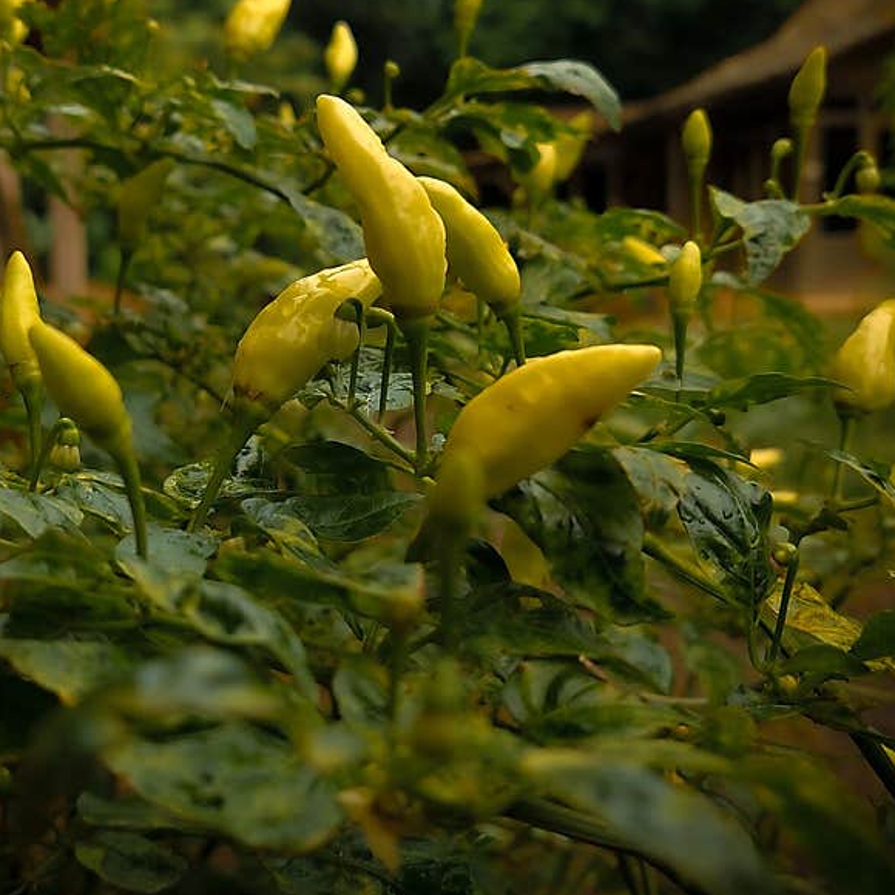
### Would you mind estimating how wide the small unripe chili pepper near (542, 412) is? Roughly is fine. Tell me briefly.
13 millimeters, roughly.

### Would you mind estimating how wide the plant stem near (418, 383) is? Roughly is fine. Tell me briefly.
2 millimeters, roughly.

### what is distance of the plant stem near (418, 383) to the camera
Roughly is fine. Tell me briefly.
Close to 207 millimeters.

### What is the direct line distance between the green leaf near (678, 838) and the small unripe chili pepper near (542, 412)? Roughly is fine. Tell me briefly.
That's roughly 58 millimeters.

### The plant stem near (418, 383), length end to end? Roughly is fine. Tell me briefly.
About 22 millimeters.

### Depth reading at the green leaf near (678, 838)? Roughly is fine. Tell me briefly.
That's 184 millimeters.

